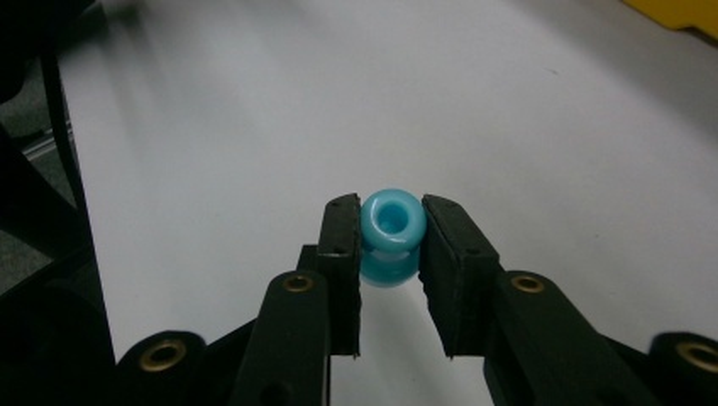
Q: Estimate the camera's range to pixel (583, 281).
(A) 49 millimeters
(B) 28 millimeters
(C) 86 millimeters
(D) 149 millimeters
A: (D) 149 millimeters
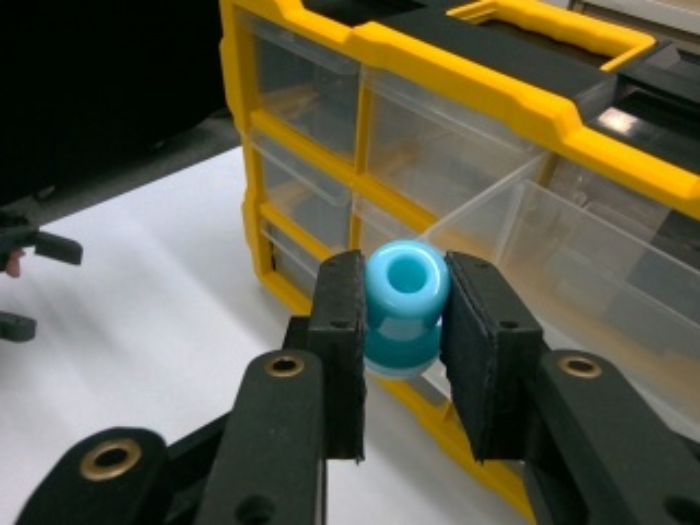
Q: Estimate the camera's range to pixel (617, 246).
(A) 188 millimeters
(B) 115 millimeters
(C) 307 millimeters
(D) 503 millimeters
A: (A) 188 millimeters
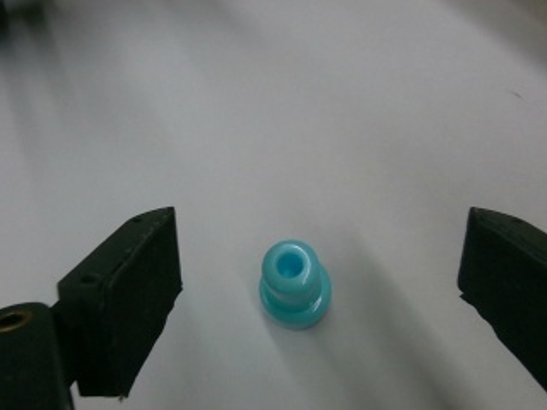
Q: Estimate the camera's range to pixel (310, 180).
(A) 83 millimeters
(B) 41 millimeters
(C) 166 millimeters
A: (C) 166 millimeters
